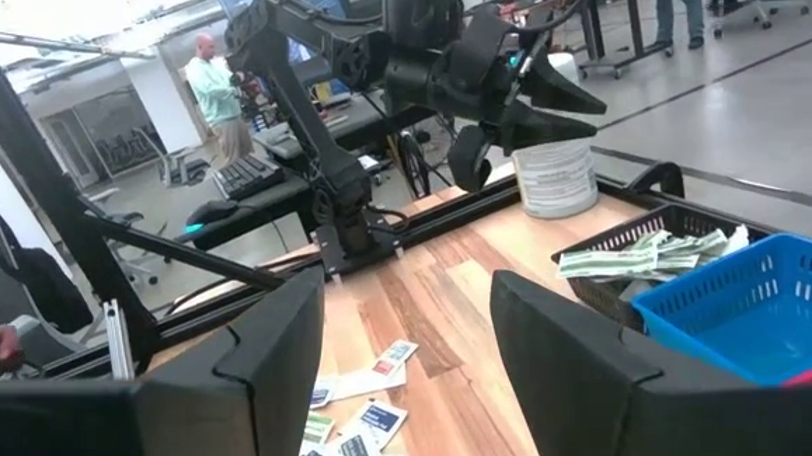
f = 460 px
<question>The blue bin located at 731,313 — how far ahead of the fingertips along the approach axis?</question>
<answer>23.8 centimeters</answer>
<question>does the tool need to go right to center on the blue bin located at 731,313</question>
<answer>yes</answer>
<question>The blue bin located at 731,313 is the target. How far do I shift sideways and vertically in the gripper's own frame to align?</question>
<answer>30.5 centimeters right; 16.6 centimeters down</answer>
